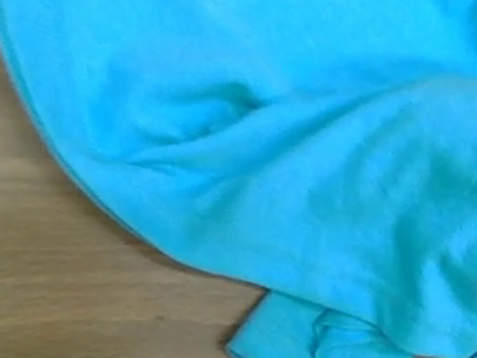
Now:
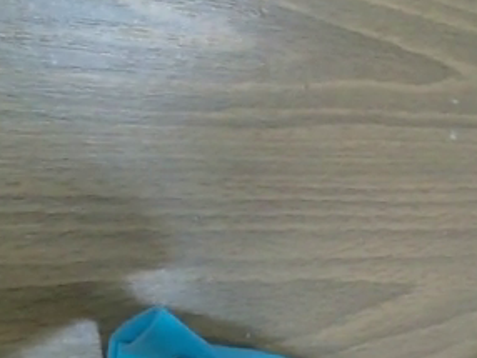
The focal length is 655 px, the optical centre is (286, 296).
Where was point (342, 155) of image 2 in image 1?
out of view
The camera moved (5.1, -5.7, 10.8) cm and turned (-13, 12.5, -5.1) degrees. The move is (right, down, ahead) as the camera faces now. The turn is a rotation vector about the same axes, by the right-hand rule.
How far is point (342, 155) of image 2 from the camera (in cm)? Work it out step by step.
Same point in image 1: out of view, so can't triangulate
Estimated depth ≈ 19.2 cm
